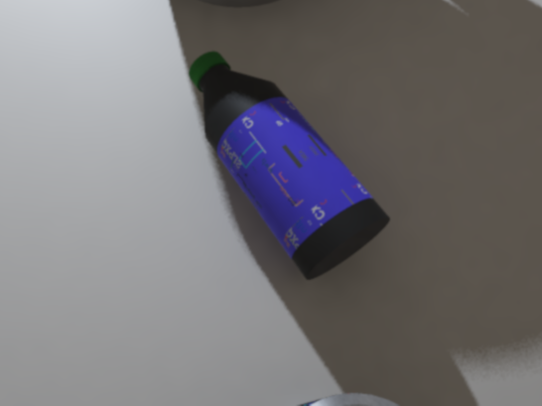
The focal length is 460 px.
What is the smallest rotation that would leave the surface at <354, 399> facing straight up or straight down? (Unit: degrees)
about 44°
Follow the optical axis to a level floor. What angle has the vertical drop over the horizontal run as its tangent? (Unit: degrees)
about 65°
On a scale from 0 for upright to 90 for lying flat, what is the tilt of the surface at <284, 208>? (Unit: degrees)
about 40°
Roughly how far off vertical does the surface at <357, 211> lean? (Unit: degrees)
about 78°
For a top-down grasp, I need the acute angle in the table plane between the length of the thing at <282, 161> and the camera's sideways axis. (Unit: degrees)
about 56°
